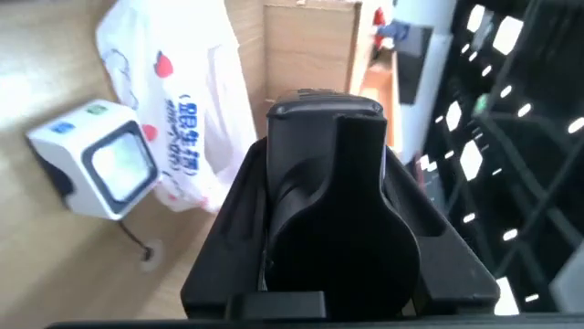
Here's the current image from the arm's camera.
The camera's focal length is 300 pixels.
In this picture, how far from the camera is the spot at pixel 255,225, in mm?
Somewhere near 85 mm.
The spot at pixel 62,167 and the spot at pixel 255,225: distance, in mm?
Best guess: 309 mm.
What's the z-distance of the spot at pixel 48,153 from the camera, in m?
Roughly 0.292 m.
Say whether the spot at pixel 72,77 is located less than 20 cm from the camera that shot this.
no
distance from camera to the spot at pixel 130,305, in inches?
It's 19.1 in away.
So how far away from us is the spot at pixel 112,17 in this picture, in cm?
The camera is 33.9 cm from the spot at pixel 112,17.
